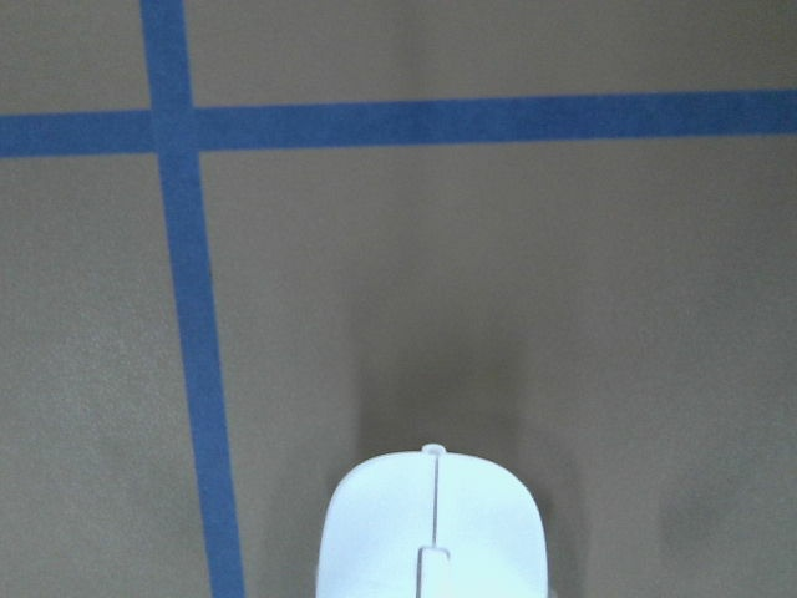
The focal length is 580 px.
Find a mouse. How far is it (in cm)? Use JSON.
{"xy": [430, 522], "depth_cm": 13.0}
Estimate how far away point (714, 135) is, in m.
0.14
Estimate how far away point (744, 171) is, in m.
0.14
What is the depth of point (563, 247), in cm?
14.6
